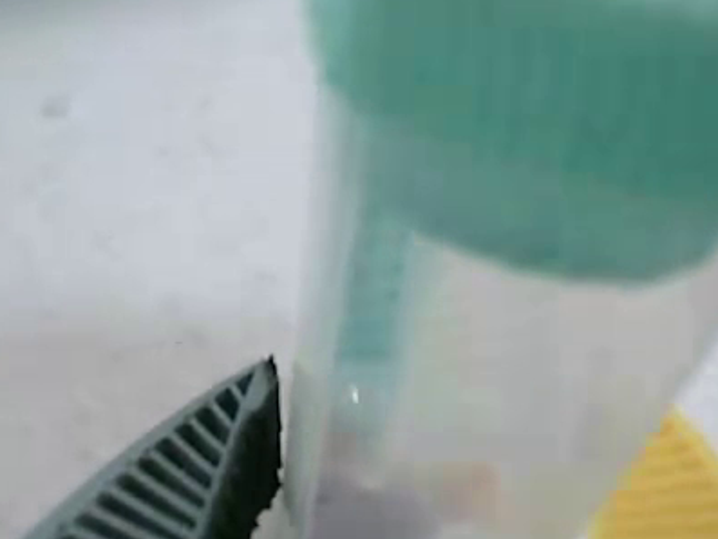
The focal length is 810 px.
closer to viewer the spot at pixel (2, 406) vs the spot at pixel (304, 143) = spot at pixel (2, 406)
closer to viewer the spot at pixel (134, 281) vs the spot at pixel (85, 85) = spot at pixel (134, 281)
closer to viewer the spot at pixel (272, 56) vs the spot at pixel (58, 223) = spot at pixel (58, 223)
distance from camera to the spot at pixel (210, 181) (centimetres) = 34.0
